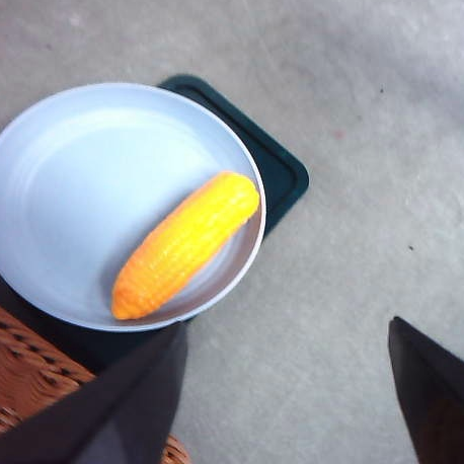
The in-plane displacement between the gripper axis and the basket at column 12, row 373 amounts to 16 centimeters left and 10 centimeters down.
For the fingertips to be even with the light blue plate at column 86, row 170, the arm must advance 25 centimeters.
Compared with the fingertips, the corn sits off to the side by 8 centimeters left.
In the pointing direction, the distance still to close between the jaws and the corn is 20 centimeters.
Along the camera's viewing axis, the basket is 26 centimeters out.
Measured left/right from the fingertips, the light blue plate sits 16 centimeters left.
